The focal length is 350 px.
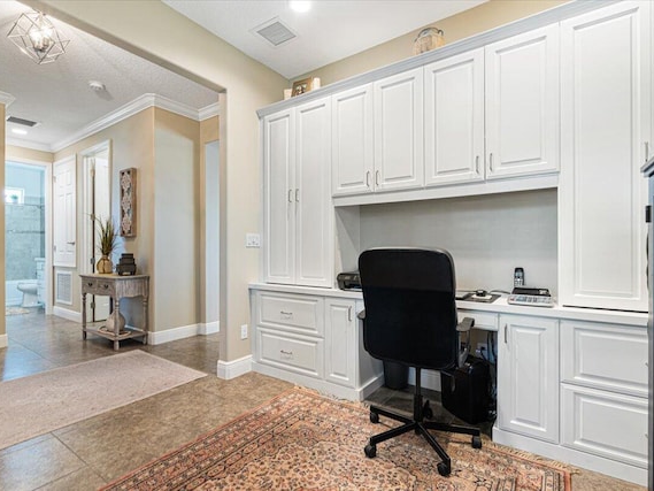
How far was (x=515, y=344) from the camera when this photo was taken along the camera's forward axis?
1.98 m

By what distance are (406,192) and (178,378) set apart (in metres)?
2.47

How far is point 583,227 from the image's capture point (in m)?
1.91

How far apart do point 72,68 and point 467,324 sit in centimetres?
418

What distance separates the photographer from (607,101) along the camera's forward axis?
6.11 ft

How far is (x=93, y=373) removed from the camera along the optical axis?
3111 mm

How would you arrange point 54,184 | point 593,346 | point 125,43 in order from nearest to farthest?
point 593,346
point 125,43
point 54,184

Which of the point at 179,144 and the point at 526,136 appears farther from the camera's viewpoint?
the point at 179,144

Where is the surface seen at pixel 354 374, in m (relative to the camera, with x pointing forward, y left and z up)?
(2.60, -0.20, -0.96)

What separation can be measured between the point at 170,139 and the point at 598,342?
180 inches

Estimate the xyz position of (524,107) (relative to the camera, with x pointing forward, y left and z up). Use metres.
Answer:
(2.10, -1.17, 0.82)

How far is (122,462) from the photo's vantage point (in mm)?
1804

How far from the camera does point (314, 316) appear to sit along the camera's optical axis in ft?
9.23

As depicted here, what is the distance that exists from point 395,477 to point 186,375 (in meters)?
2.10

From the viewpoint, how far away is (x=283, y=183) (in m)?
3.14

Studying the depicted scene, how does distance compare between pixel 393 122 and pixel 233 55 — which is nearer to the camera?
pixel 393 122

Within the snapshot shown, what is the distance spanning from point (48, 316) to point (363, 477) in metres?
6.18

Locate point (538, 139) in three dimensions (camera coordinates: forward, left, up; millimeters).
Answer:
(2050, -1219, 612)

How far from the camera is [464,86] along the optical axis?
2.29 metres

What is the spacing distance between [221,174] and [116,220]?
2.45 metres

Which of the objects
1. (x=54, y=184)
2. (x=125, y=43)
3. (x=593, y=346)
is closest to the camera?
(x=593, y=346)

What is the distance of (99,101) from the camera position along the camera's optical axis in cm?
419

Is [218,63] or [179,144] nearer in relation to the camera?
[218,63]
